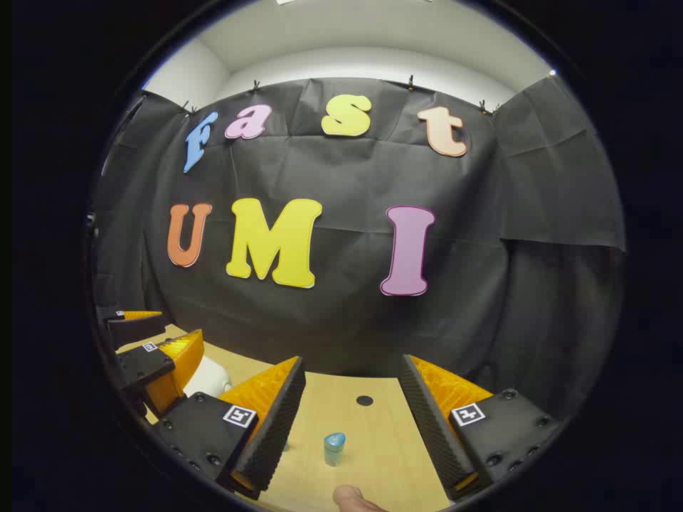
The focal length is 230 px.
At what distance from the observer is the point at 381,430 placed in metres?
0.465

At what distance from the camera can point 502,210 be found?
727 millimetres

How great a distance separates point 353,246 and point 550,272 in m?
0.709

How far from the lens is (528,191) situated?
24.60 inches

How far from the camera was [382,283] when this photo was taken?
0.736 m

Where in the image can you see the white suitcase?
(208, 377)

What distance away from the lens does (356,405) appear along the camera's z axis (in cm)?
58.8

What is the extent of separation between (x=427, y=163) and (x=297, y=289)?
665mm

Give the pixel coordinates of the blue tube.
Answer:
[334,449]

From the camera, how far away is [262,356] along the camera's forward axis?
798 millimetres

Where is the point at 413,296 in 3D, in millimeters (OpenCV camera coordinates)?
(240, 150, 739)

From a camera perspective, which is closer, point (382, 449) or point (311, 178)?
point (382, 449)

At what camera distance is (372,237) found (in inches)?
28.89

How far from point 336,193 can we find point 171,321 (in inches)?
39.91

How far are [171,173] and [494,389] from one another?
184.5 cm

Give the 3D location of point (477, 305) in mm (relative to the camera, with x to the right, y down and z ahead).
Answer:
(493, 193, 730)

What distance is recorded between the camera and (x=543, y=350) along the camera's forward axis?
20.64 inches
